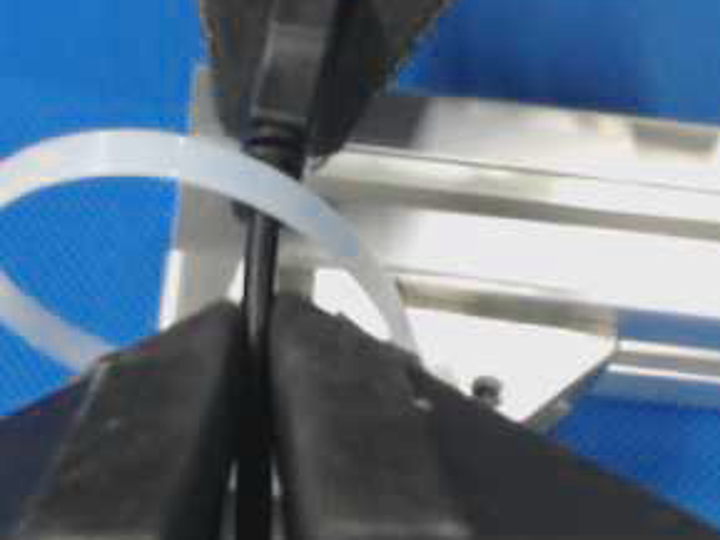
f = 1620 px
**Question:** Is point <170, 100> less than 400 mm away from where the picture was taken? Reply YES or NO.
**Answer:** YES

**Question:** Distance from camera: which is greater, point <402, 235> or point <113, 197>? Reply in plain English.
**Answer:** The more distant is point <113, 197>.

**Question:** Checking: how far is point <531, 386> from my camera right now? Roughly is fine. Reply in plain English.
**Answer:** It's roughly 201 mm from the lens.

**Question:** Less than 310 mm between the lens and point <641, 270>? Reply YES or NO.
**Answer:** YES

